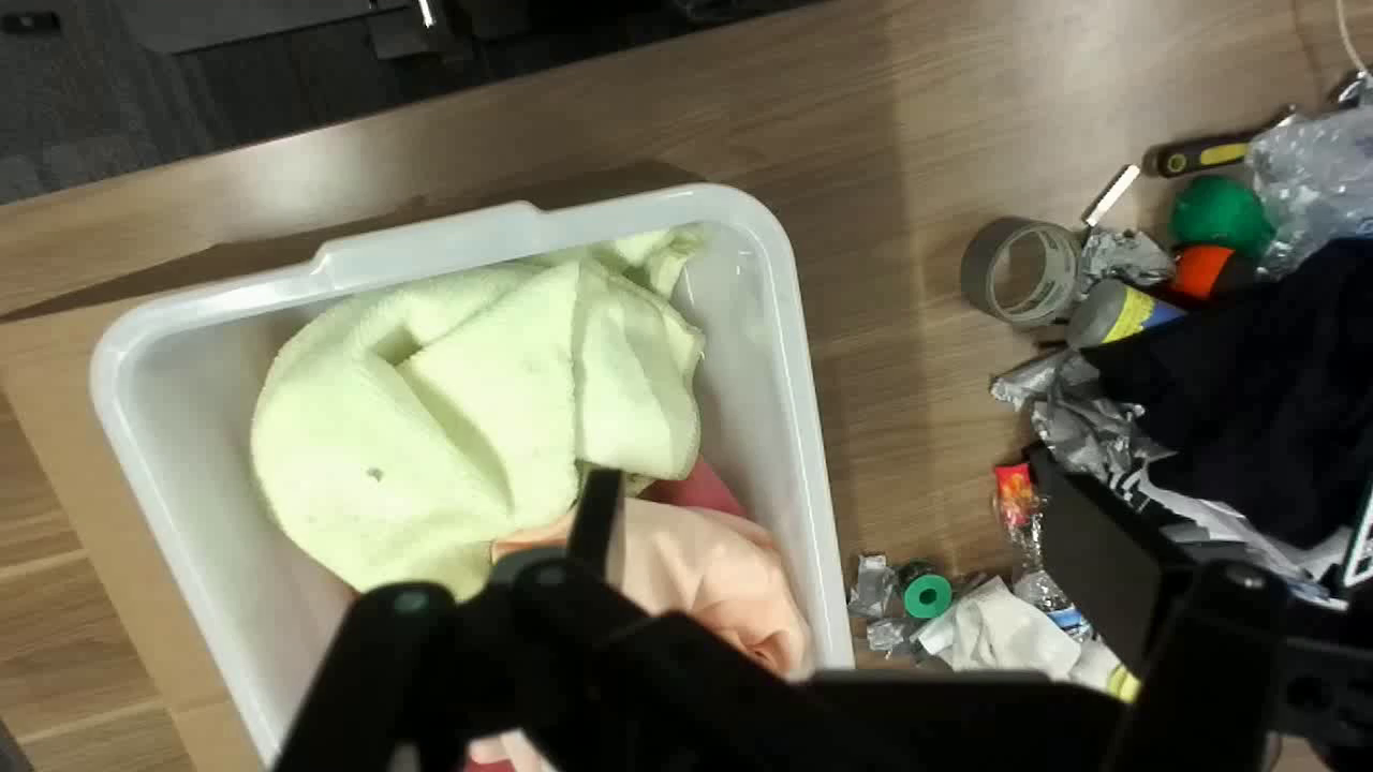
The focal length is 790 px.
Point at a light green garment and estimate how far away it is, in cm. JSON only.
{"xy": [472, 419], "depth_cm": 33.8}
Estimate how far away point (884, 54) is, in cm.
62.7
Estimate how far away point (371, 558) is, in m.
0.358
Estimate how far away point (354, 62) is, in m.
1.288
